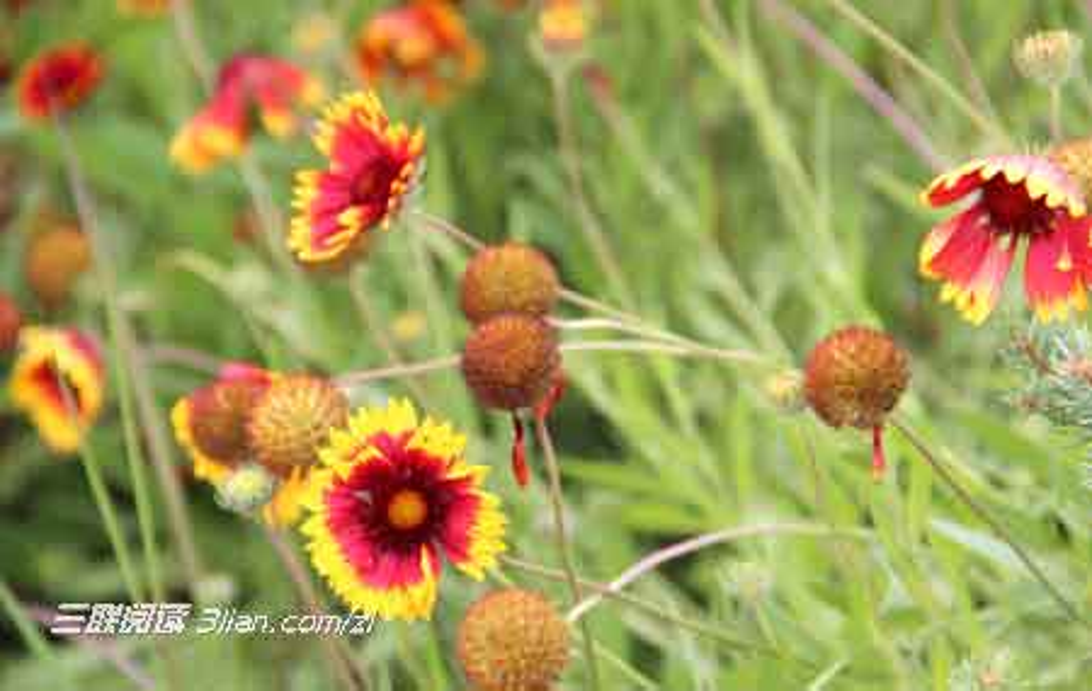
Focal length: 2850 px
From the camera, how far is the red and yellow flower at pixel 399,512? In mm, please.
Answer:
783
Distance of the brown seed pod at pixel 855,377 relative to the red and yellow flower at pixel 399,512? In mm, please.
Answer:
136
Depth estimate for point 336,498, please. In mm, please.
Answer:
778
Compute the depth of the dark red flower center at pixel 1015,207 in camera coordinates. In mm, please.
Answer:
780
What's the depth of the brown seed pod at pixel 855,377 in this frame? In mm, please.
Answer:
729
